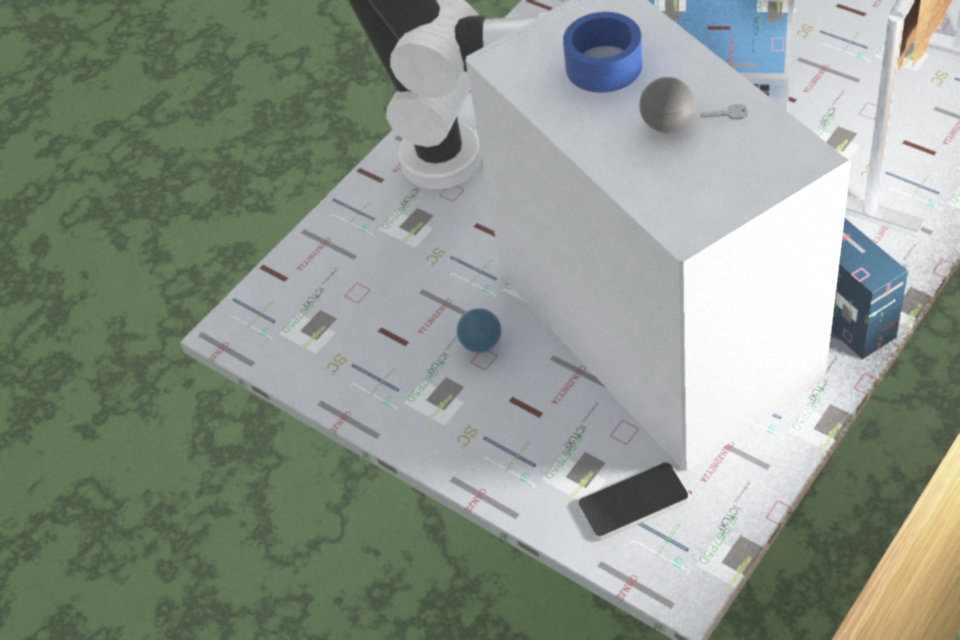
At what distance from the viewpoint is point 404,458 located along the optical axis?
6.672 ft

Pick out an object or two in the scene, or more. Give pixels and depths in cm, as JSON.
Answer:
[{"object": "ball", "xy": [667, 104], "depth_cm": 170.1}]

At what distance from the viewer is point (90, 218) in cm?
341.1

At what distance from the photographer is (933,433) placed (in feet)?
9.09

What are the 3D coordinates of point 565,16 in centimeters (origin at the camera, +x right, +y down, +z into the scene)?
(11.4, -40.4, 190.8)

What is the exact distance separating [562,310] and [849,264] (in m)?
0.40

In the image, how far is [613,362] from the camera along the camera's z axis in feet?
6.51

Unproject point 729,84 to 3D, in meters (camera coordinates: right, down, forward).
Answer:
(0.311, -0.294, 1.791)

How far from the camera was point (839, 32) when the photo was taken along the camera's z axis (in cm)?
247.0

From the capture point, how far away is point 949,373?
9.353 ft

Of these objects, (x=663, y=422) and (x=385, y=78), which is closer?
(x=663, y=422)

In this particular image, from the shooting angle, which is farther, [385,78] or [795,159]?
[385,78]

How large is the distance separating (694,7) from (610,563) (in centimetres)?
98.3

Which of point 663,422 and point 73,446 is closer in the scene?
point 663,422

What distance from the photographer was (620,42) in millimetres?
1847

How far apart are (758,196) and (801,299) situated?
22.3cm

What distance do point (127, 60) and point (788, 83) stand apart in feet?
6.57

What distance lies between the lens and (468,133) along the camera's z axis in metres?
2.38
